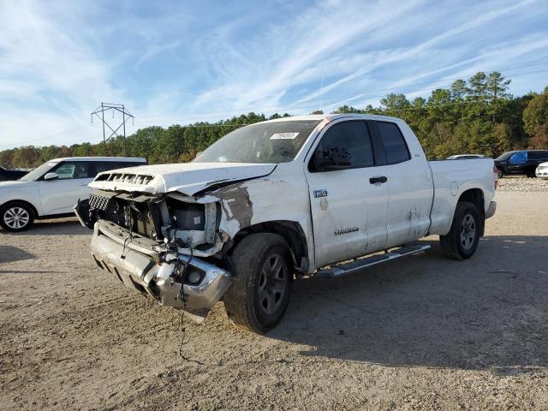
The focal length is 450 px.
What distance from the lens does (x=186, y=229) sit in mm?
3627

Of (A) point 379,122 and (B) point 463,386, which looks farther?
(A) point 379,122

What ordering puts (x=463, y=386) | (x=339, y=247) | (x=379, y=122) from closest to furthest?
(x=463, y=386)
(x=339, y=247)
(x=379, y=122)

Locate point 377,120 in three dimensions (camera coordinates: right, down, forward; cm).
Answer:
(126, -104, 552)

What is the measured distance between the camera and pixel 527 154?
2752 centimetres

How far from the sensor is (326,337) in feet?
12.9

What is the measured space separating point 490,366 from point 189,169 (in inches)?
110

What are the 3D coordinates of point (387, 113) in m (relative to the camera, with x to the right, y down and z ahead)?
(19.63, -15.93, 78.00)

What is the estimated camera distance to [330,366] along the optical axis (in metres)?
3.40

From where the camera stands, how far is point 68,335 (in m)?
4.02

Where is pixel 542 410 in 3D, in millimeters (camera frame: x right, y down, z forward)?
(1646, 1257, 2764)

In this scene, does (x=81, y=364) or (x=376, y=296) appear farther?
(x=376, y=296)

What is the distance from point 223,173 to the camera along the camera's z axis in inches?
150

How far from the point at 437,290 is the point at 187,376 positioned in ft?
10.6

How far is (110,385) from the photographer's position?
3.12 m

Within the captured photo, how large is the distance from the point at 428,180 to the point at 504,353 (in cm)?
273

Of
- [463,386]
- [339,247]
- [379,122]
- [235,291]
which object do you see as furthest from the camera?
[379,122]

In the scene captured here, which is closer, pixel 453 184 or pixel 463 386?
pixel 463 386

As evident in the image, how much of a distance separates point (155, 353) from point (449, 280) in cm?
377

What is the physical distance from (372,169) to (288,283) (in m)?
1.73

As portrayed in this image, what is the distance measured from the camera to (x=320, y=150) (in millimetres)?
4598

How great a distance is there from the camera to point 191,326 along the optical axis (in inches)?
165

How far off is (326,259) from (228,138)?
2.08 meters
